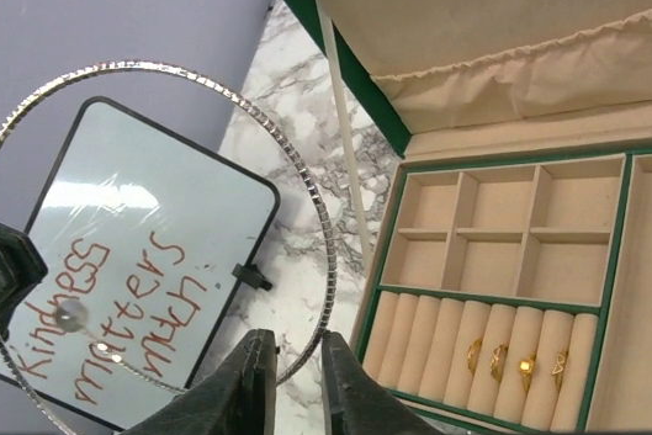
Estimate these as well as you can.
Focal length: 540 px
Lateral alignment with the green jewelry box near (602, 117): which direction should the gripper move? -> right
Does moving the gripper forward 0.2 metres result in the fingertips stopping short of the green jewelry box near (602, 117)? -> no
